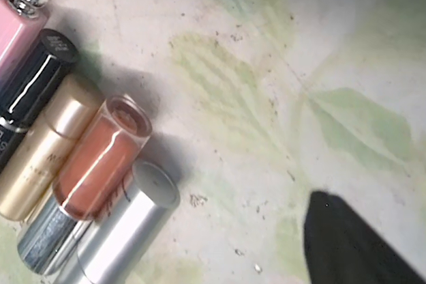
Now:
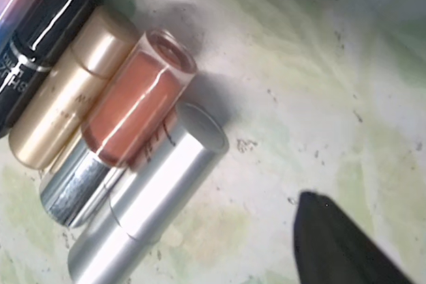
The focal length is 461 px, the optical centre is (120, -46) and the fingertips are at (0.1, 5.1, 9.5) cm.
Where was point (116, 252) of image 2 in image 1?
out of view
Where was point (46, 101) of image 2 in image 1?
[23, 159]
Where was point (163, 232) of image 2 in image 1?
[125, 280]
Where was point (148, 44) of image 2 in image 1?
[108, 110]
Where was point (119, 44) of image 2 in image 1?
[84, 109]
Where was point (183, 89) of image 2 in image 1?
[138, 150]
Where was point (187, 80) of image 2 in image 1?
[142, 142]
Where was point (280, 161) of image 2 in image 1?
[227, 215]
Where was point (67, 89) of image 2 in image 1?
[40, 148]
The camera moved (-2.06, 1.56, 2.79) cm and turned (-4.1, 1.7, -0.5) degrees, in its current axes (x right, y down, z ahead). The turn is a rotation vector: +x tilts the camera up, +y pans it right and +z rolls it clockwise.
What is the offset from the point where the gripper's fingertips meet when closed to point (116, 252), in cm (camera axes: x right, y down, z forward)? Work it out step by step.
Same point in image 1: out of view, so can't triangulate
Depth by eye ≈ 16.8 cm
Right of the camera ≈ -0.2 cm
Down from the camera ≈ 10.1 cm
From the fingertips = (right, down, depth) − fingertips = (-0.2, 10.1, 16.8) − (0.1, 5.1, 9.5) = (-0.3, 5.0, 7.3) cm
Would the fingertips close on that exact spot? no
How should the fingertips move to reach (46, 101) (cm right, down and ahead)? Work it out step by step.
Same point in image 1: (23, 159)
Lens distortion: small
Corrected for the turn = (23, 159) rotated by (4.1, -1.7, 0.5) degrees = (10, 121)
Disparity in x = 10 − 46 = -36 px
Pixels from centre = 10 − 120 = -110 px
Depth = (focal length × move right − pixels from centre × move ahead) / disparity = (461 × (-2.06) − (-110) × 2.79) / (-36) = (-949.66 − (-306.9)) / (-36) = -642.76 / (-36) = 17.9 cm
Right of the camera ≈ -2.9 cm
Down from the camera ≈ 5.3 cm
From the fingertips = (right, down, depth) − fingertips = (-2.9, 5.3, 17.9) − (0.1, 5.1, 9.5) = (-3.0, 0.2, 8.4) cm
Would the fingertips close on that exact spot? no
